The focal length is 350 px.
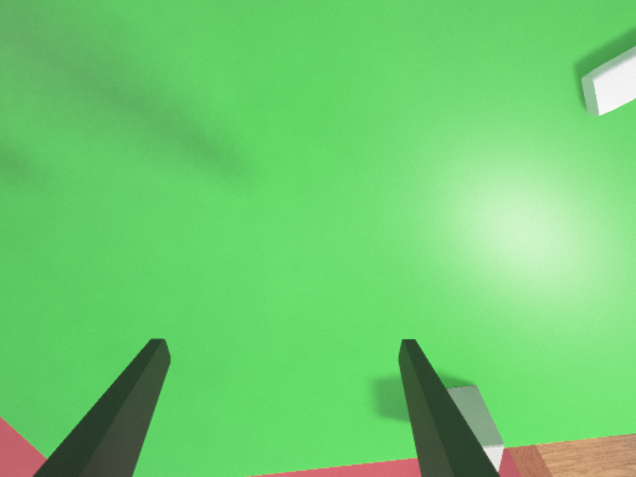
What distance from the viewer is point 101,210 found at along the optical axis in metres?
0.183

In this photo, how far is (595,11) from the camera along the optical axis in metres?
0.142

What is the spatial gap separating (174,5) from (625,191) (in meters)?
0.237

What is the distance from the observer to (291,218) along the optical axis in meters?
0.188

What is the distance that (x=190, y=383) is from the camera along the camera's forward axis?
0.846ft

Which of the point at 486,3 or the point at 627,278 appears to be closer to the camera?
the point at 486,3

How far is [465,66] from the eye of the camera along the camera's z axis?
0.151 m

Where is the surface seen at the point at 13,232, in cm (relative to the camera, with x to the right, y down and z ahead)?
(-16.6, -0.3, 18.8)

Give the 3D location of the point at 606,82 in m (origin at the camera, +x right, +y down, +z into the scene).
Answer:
(0.124, -0.067, 0.148)

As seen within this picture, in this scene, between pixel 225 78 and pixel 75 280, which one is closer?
pixel 225 78

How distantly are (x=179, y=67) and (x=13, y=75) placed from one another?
72mm

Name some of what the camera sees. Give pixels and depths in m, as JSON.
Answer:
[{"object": "plug", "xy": [610, 83], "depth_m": 0.149}]

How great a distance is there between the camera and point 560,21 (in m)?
0.144

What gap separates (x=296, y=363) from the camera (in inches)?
9.81

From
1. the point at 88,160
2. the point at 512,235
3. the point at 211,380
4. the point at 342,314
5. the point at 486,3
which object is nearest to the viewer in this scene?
the point at 486,3

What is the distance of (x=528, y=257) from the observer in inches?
8.11

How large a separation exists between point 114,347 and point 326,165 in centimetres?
19.1

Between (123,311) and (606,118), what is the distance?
0.938 ft
